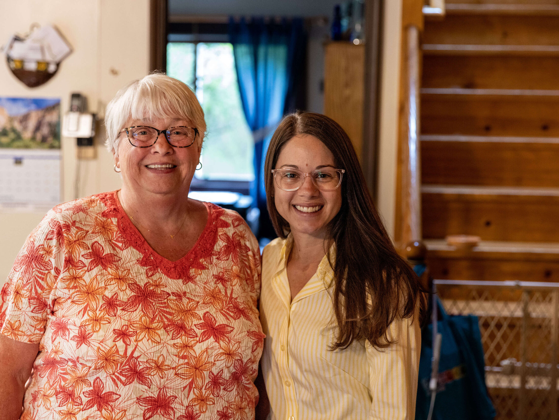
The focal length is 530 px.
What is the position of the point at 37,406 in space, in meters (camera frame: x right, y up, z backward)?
(-0.55, -0.45, -1.20)

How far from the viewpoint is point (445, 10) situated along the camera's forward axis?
3.19 meters

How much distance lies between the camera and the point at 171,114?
4.21 ft

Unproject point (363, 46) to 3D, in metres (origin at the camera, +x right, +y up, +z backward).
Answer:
(0.50, 0.98, -3.14)

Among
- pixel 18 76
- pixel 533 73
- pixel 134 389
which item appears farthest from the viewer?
pixel 533 73

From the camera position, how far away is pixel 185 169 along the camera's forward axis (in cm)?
134

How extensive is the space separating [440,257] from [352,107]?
40.4 inches

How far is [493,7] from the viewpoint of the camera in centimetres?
325

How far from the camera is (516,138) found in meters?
3.13

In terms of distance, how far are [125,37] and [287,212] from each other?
1951 mm

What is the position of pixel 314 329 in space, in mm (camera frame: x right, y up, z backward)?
(82, -280, -1231)

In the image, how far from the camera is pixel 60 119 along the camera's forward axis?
9.33 ft

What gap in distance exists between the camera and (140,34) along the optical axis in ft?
9.18

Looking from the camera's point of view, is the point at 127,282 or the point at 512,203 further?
the point at 512,203

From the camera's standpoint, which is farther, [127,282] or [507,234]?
[507,234]

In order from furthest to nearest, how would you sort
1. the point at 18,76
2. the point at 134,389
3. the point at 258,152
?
the point at 258,152
the point at 18,76
the point at 134,389

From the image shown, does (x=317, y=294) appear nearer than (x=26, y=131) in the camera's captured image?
Yes

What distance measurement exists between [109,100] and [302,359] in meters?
2.14

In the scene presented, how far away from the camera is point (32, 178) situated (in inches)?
113

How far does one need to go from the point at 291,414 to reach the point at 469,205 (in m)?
2.01

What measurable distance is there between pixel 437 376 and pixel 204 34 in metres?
6.94

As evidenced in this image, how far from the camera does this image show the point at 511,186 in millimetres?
3134

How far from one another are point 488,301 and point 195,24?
6401mm
